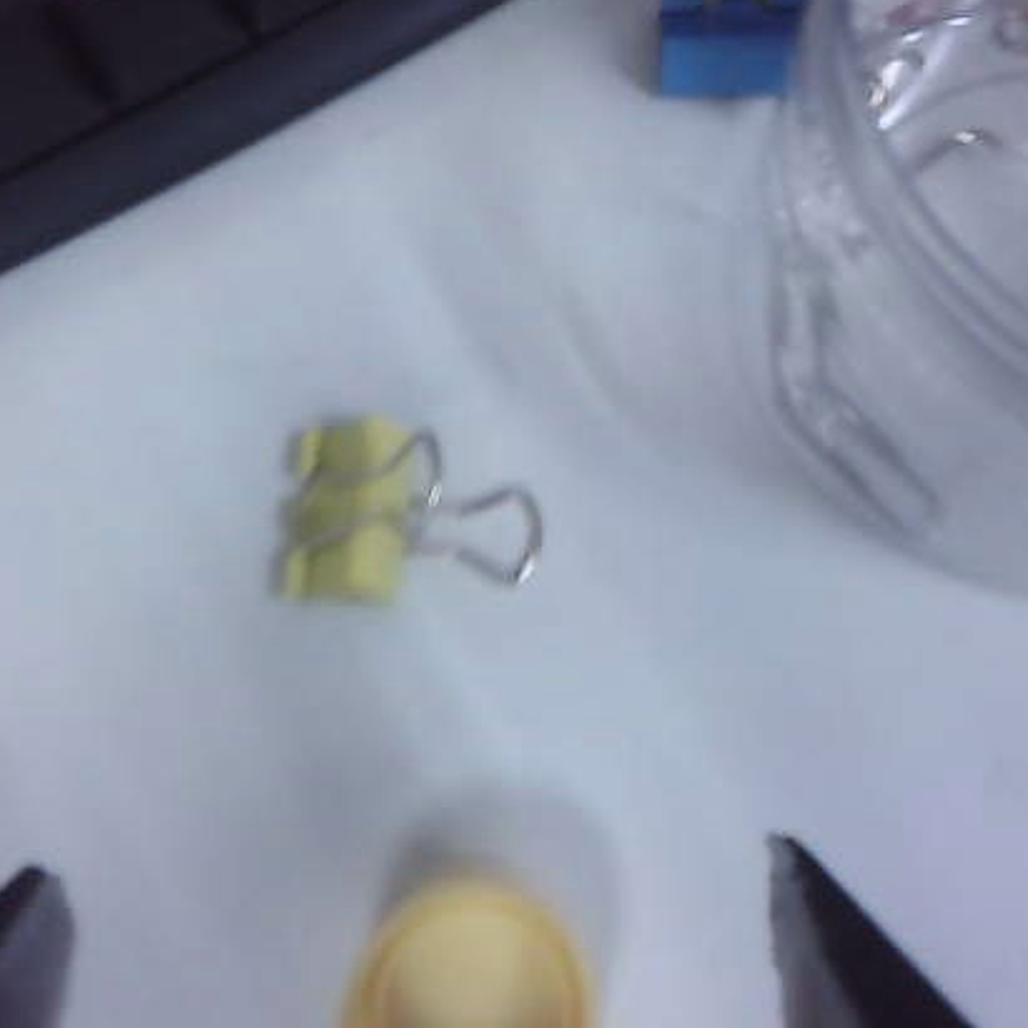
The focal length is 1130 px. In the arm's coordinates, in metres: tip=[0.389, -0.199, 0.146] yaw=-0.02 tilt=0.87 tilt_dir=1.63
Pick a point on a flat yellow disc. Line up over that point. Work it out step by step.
Flat yellow disc: at (470, 969)
Where the gripper would land: (489, 879)
Error right in the image ≈ -0.003 m
Error up in the image ≈ -0.011 m
Image right, in the arm's axes = (cos(yaw), sin(yaw)) = (cos(-0.02), sin(-0.02)) = (1.000, -0.020)
Image up, in the arm's axes = (-sin(yaw), cos(yaw)) = (0.020, 1.000)
Move = error right × image right + error up × image up = -0.003 × (1.000, -0.020) + (-0.011) × (0.020, 1.000) = (-0.003, -0.011) m
New position = tip + move = (0.389, -0.199) + (-0.003, -0.011) = (0.386, -0.210) m
Distance to move = √((-0.003)² + (-0.011)²) = 0.011 m
Lined up before the move (within 0.02 m)? 0.011 < 0.02, so yes
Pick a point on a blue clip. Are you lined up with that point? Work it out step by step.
Blue clip: at (723, 41)
Where the gripper would land: (489, 879)
Error right in the image ≈ 0.034 m
Error up in the image ≈ 0.129 m
Image right, in the arm's axes = (cos(yaw), sin(yaw)) = (cos(-0.02), sin(-0.02)) = (1.000, -0.020)
Image up, in the arm's axes = (-sin(yaw), cos(yaw)) = (0.020, 1.000)
Move = error right × image right + error up × image up = 0.034 × (1.000, -0.020) + 0.129 × (0.020, 1.000) = (0.037, 0.128) m
New position = tip + move = (0.389, -0.199) + (0.037, 0.128) = (0.426, -0.071) m
Distance to move = √(0.037² + 0.128²) = 0.133 m
Lined up (within 0.02 m)? 0.133 ≥ 0.02, so no
